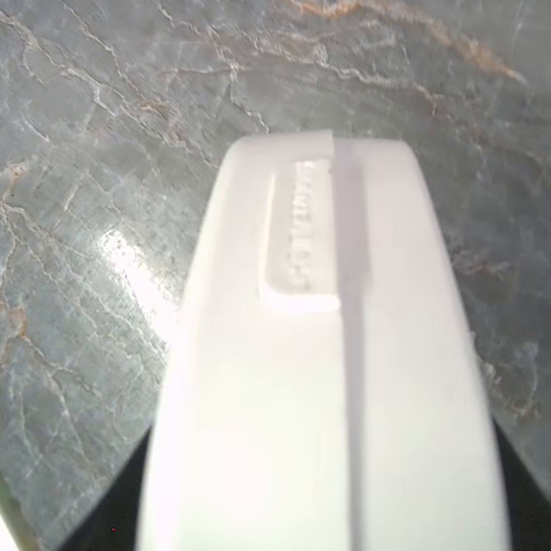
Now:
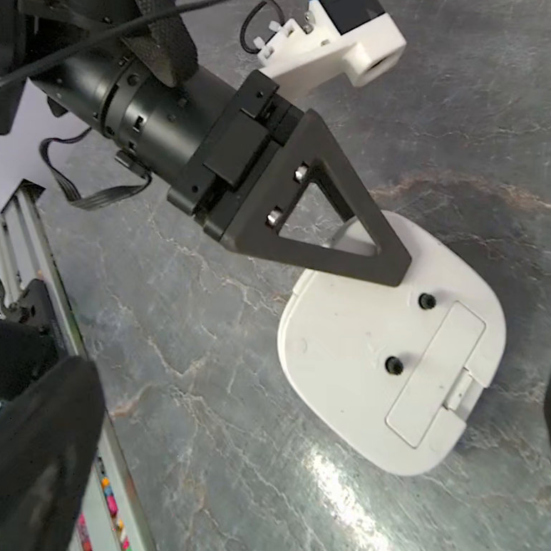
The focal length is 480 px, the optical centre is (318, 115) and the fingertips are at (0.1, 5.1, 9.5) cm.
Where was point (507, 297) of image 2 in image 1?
[444, 160]
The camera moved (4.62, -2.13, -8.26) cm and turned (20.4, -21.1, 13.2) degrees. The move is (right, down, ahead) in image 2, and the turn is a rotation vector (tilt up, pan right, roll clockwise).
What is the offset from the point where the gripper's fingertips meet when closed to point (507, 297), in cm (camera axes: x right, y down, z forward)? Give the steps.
In image 1: (444, 160)
Lens distortion: small
With the camera's turn undone = (444, 160) rotated by (-20.4, 21.1, -13.2) degrees = (726, 311)
Shift in x = 726 − 507 = 219 px
Pixels from centre = 726 − 318 = 408 px
Depth = (focal length × move right − pixels from centre × move ahead) ÷ shift = (480 × 4.62 − 408 × (-8.26)) ÷ 219 = (2217.6 − (-3370.08)) ÷ 219 = 5587.68 ÷ 219 = 25.5 cm
Right of the camera ≈ 10.0 cm
Down from the camera ≈ 9.1 cm
From the fingertips = (right, down, depth) − fingertips = (10.0, 9.1, 25.5) − (0.1, 5.1, 9.5) = (9.9, 4.0, 16.0) cm
If I closed now, would that point be between the fingertips? no
